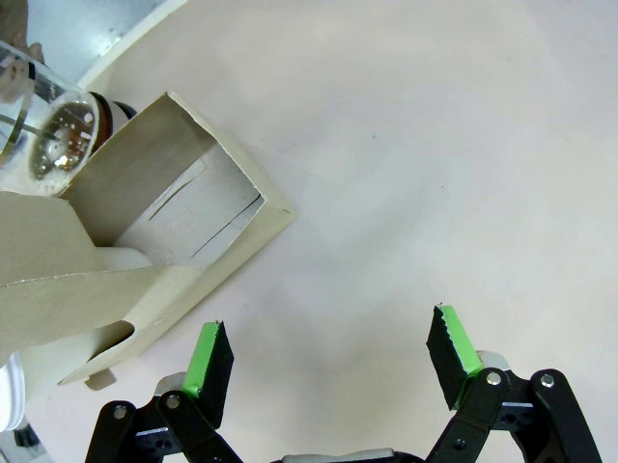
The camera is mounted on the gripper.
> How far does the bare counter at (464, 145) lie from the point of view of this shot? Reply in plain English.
The depth of the bare counter at (464, 145) is 228 mm.
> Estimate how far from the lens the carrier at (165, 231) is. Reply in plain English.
Along the camera's viewing axis, the carrier at (165, 231) is 257 mm out.
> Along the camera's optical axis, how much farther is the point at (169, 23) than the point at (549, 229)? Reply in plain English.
The distance from the camera to the point at (169, 23) minus the distance to the point at (549, 229) comes out to 56 mm.
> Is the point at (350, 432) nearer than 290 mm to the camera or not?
Yes.
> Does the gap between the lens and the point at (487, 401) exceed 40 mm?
Yes.
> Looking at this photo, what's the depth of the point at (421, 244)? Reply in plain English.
The point at (421, 244) sits 230 mm from the camera.
